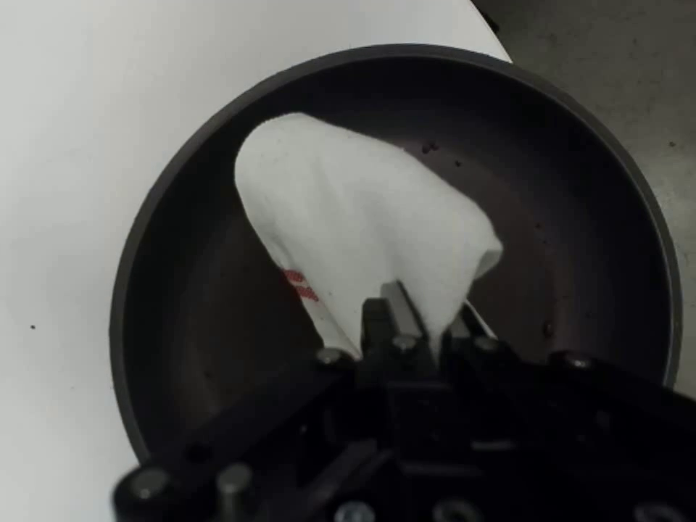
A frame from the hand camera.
For this image, determine the depth of the pan at pixel [545, 159]. Answer in a sentence. Its depth is about 32.0 cm.
Measure how far point [35, 120] and the pan at pixel [545, 159] are from each other. Tell me briefly. roughly 30.6 cm
Depth to point [607, 313], please. Tell me briefly. Approximately 33.4 cm.
What's the distance from my viewpoint to point [163, 185]? Tell me briefly. 27.0 cm or so.
How far back from the lens is point [19, 403]? Answer in a sentence. The camera is 32.9 cm from point [19, 403].
